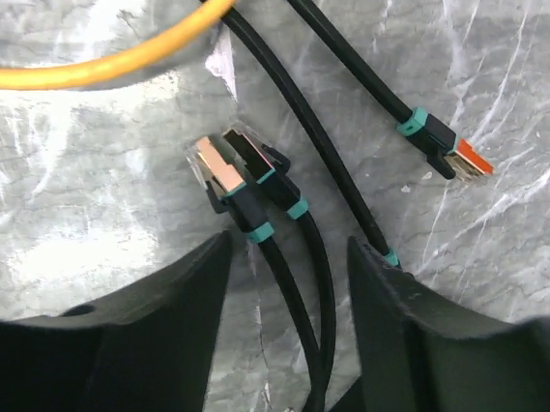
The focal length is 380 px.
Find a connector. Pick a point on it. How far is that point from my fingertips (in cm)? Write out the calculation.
Where the fingertips would meet: at (288, 242), depth ≈ 14.9 cm
Connector: at (451, 156), depth ≈ 15.1 cm
Forward = object depth - fingertip depth = 15.1 - 14.9 = 0.2 cm
Right of the fingertips ≈ 6.6 cm
Down from the fingertips ≈ -3.4 cm
Straight-line distance = √(forward² + right² + down²) = √(0.2² + 6.6² + (-3.4)²) = 7.4 cm
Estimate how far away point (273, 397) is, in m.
0.18
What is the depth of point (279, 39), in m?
0.14
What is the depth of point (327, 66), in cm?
14.4
